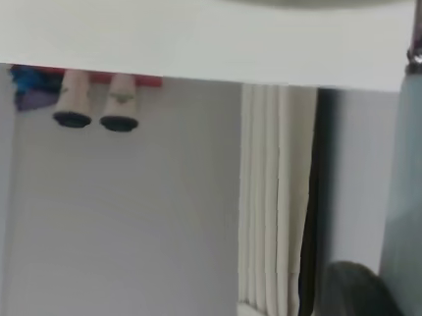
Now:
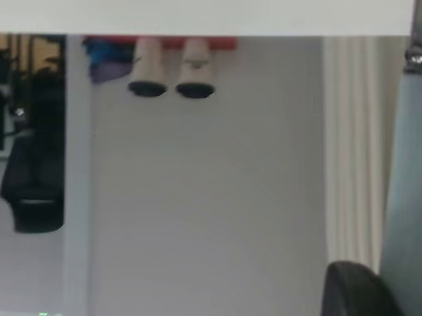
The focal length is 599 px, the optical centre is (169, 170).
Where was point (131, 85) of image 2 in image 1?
[55, 115]
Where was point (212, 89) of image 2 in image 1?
[135, 124]
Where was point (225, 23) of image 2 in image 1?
[141, 60]
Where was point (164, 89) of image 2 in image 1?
[89, 121]
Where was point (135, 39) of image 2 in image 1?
[64, 71]
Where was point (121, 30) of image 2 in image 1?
[43, 60]
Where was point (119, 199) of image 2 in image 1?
[38, 228]
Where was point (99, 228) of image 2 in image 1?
[16, 256]
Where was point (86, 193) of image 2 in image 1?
[5, 221]
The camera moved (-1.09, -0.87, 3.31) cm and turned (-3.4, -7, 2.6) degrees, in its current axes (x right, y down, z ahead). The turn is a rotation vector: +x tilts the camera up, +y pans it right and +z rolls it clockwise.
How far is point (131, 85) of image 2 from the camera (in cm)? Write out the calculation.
Match in image 1: (55, 115)
Lens distortion: small
Corrected for the turn = (55, 115) rotated by (3.4, 7, -2.6) degrees = (126, 84)
Disparity in x = 126 - 131 = -5 px, too small to triangulate
Depth by eye ≈ 145.9 cm
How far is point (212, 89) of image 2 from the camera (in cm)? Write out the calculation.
Match in image 1: (135, 124)
Lens distortion: small
Corrected for the turn = (135, 124) rotated by (3.4, 7, -2.6) degrees = (205, 88)
Disparity in x = 205 - 212 = -7 px, too small to triangulate
Depth by eye ≈ 148.5 cm
